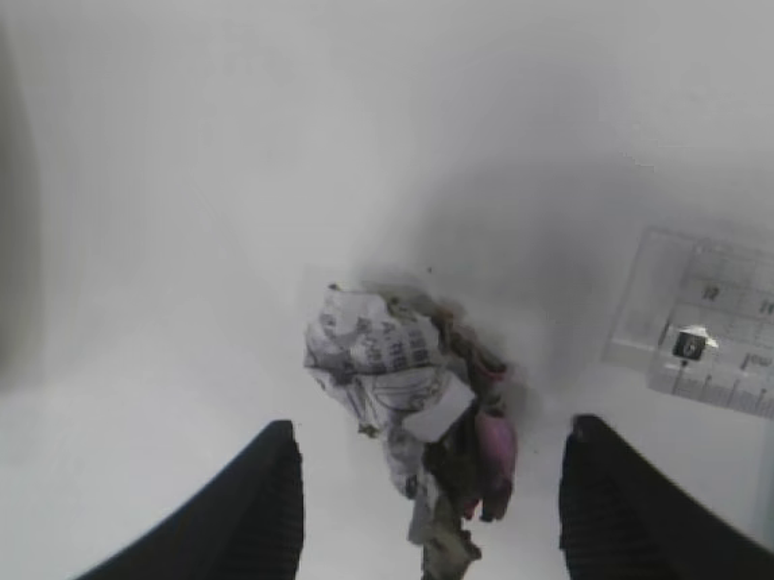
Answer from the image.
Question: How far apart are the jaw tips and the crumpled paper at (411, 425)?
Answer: 0.2 in

